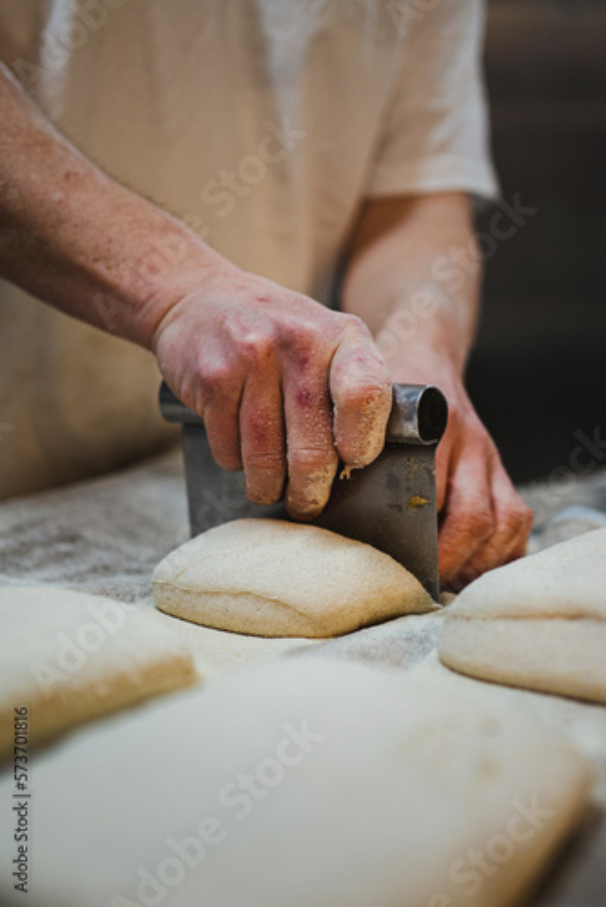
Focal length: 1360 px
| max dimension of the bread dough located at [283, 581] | 144 mm |
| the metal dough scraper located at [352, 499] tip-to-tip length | 135 mm |
